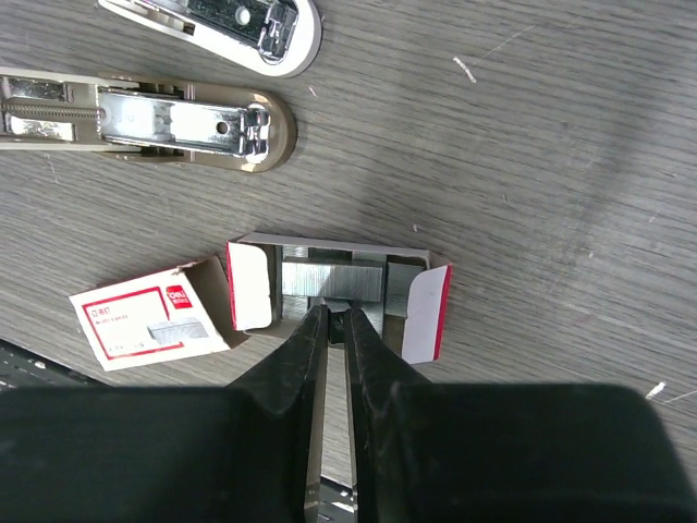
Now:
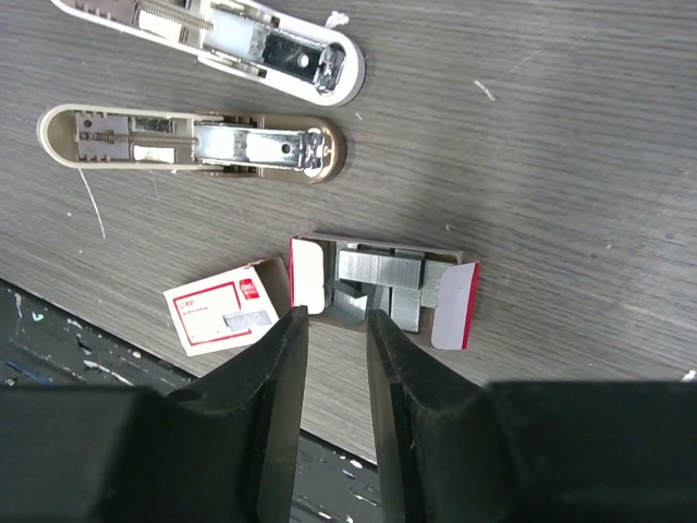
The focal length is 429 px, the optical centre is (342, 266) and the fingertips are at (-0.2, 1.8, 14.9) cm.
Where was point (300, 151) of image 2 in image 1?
[240, 134]
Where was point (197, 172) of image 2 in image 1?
[106, 153]
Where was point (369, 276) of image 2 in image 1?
[322, 286]
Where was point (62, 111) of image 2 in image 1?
out of view
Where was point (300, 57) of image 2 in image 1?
[238, 10]
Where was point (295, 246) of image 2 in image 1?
[233, 252]
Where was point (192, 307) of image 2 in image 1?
[107, 316]
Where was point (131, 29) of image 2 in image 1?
out of view
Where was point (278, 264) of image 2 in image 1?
[214, 266]
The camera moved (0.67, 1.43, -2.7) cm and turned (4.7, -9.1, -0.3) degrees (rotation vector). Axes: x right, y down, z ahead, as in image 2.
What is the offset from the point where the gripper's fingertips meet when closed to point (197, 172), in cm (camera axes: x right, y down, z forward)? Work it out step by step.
In image 1: (106, 153)
Lens distortion: small
Corrected for the turn = (106, 153) rotated by (-4.7, 9.1, 0.3) degrees = (192, 195)
Shift in y = 195 - 172 = 23 px
Pixels from centre = 195 - 266 = -71 px
Depth = (focal length * move down - pixels from centre * move ahead) / shift = (429 * 1.43 - (-71) * (-2.7)) / 23 = (613.47 - 191.7) / 23 = 421.77 / 23 = 18.3 cm
Right of the camera = (x - centre x) * depth / focal length = (197 - 342) * 18.3 / 429 = -6.2 cm
Down from the camera = (y - centre y) * depth / focal length = (172 - 266) * 18.3 / 429 = -4.0 cm
From the fingertips = (right, down, depth) - fingertips = (-6.2, -4.0, 18.3) - (-0.2, 1.8, 14.9) = (-6.0, -5.8, 3.4) cm
Is that point where the fingertips would close? no
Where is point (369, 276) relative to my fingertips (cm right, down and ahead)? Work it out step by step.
In image 1: (322, 286)
Lens distortion: small
Corrected for the turn = (322, 286) rotated by (-4.7, 9.1, 0.3) degrees = (390, 322)
Shift in y = 322 - 276 = 46 px
Pixels from centre = 322 - 266 = 56 px
Depth = (focal length * move down - pixels from centre * move ahead) / shift = (429 * 1.43 - 56 * (-2.7)) / 46 = (613.47 - (-151.2)) / 46 = 764.67 / 46 = 16.6 cm
Right of the camera = (x - centre x) * depth / focal length = (369 - 342) * 16.6 / 429 = 1.0 cm
Down from the camera = (y - centre y) * depth / focal length = (276 - 266) * 16.6 / 429 = 0.4 cm
From the fingertips = (right, down, depth) - fingertips = (1.0, 0.4, 16.6) - (-0.2, 1.8, 14.9) = (1.2, -1.4, 1.7) cm
Is that point where the fingertips would close? no
